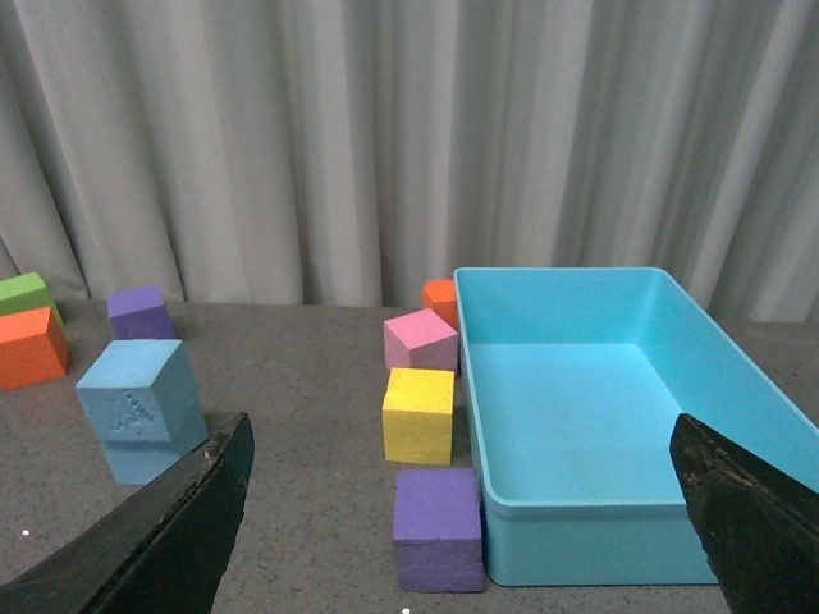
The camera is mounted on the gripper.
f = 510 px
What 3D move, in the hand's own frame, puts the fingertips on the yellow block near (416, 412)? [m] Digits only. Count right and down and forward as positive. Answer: (-0.004, 0.217, 0.254)
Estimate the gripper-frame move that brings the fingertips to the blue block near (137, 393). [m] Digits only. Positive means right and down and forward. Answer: (-0.216, 0.176, 0.227)
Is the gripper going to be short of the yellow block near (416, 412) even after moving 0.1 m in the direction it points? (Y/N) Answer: Y
